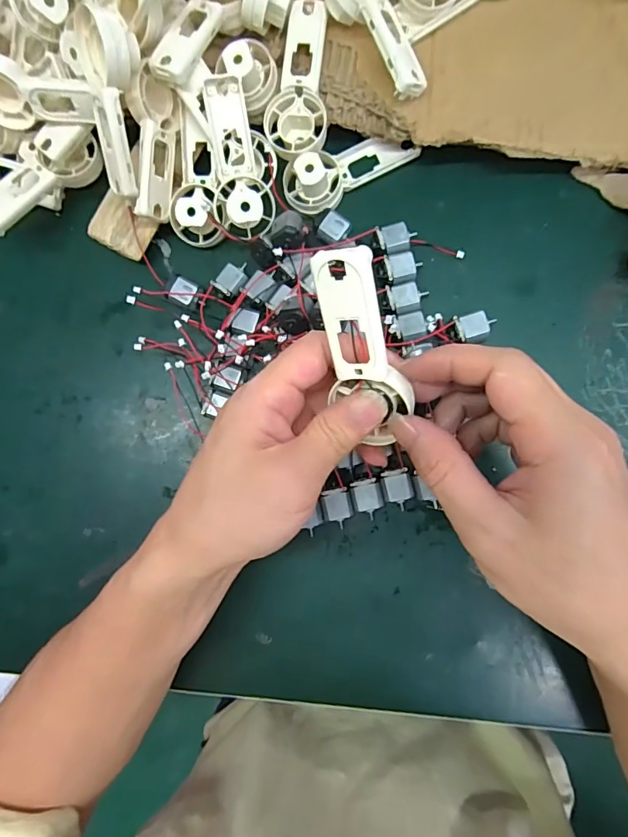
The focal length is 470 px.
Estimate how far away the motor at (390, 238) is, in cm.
30.4
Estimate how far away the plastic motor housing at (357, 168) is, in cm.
30.9
